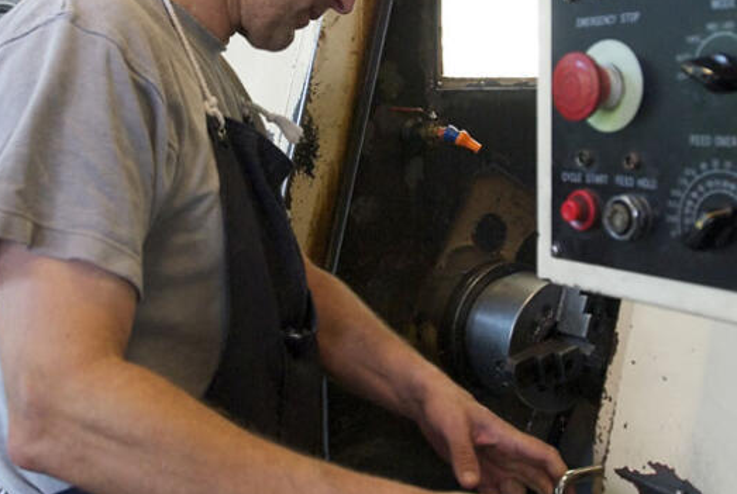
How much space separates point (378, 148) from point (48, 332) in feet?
2.72

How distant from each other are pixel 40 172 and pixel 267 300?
10.6 inches

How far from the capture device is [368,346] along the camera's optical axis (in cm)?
114

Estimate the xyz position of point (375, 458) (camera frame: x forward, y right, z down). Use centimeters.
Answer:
(158, 2, 35)

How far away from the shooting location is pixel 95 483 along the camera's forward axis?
0.66 metres

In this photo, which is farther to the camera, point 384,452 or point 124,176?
point 384,452

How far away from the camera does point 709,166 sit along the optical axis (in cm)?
57

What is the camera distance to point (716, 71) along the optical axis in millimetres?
539

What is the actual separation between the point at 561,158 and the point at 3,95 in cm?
44

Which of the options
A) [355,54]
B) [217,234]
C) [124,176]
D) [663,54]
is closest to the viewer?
[663,54]

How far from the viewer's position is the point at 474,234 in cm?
158

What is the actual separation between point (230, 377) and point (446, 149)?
72 centimetres

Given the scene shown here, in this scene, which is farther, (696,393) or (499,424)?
(499,424)

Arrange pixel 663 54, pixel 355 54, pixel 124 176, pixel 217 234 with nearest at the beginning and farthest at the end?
pixel 663 54 → pixel 124 176 → pixel 217 234 → pixel 355 54

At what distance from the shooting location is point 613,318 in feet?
4.44

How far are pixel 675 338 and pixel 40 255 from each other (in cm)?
50

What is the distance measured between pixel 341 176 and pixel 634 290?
0.84 m

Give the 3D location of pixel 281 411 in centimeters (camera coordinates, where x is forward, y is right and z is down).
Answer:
(97, -8, 16)

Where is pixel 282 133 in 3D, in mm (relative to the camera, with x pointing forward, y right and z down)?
(1310, -118, -164)

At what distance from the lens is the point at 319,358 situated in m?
1.13

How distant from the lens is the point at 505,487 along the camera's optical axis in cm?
103

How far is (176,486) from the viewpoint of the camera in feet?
2.10
